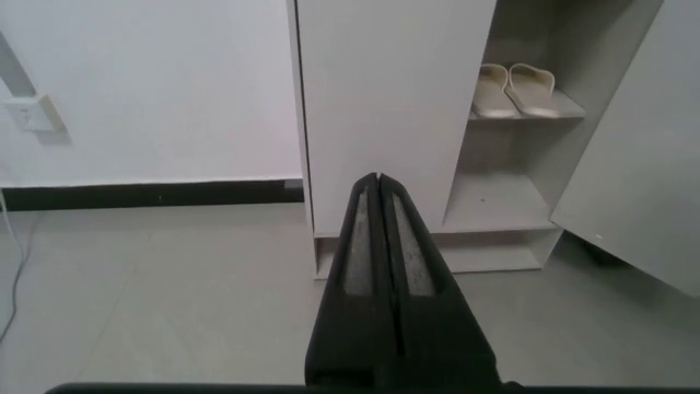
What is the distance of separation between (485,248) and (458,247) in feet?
0.201

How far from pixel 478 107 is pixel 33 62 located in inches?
34.11

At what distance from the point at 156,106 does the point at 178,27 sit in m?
0.187

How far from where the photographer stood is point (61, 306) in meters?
0.748

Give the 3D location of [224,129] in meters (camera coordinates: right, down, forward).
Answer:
(-0.291, -0.168, 0.839)

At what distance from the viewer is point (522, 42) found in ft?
2.500

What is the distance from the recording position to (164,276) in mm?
802

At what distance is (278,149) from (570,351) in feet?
2.500

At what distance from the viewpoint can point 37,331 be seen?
2.326 feet

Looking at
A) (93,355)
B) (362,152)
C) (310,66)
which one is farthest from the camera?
(93,355)

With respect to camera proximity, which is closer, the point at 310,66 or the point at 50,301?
the point at 310,66

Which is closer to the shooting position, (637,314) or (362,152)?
(362,152)

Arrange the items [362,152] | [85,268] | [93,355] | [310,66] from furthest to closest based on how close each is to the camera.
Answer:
[85,268] → [93,355] → [362,152] → [310,66]

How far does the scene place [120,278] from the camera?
0.800 meters

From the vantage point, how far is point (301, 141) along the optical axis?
53.2cm

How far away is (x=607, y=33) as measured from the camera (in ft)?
1.929

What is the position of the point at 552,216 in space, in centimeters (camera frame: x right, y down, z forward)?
(40.6, 2.9, 71.5)

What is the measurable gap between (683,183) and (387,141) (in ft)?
1.484

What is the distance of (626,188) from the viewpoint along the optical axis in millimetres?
602

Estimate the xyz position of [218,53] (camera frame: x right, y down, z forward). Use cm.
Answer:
(-26.6, -30.1, 72.7)

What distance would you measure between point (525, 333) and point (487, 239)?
22.8cm

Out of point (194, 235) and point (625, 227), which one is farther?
point (194, 235)

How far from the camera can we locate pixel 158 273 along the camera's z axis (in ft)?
2.656
